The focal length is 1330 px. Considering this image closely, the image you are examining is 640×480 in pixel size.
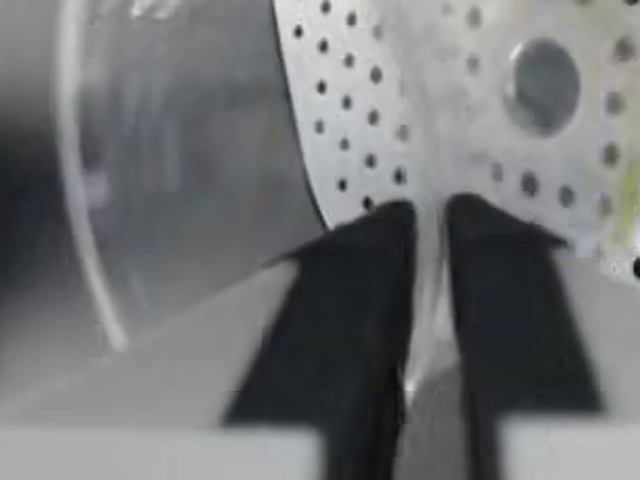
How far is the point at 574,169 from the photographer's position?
0.217 meters

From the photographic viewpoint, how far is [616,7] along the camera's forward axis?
21.3 cm

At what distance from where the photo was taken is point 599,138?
0.216 m

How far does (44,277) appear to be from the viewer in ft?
1.550

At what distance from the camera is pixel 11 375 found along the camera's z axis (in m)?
0.508

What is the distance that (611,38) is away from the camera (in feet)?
0.702

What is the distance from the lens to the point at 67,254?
455mm

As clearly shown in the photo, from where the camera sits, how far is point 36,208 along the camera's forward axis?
471mm
